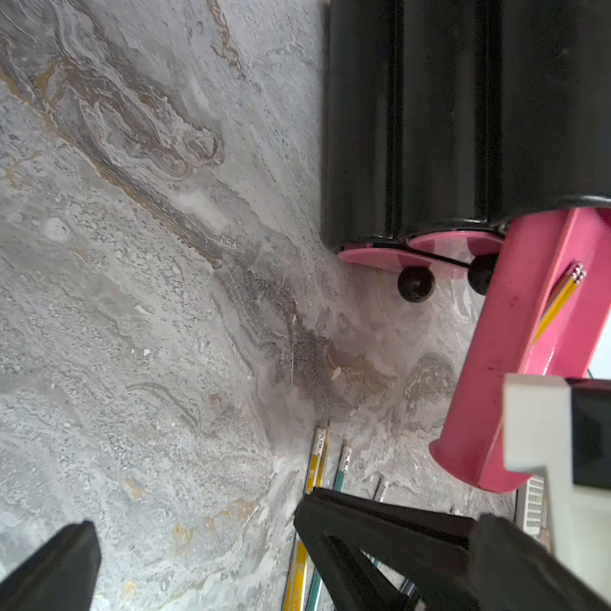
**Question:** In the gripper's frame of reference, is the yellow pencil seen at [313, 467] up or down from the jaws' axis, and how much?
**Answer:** The gripper should go 14 cm down.

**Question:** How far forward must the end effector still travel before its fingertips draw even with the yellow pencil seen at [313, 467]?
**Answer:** Estimated 15 cm.

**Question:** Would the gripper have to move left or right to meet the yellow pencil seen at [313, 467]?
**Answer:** For the yellow pencil seen at [313, 467], it's right.

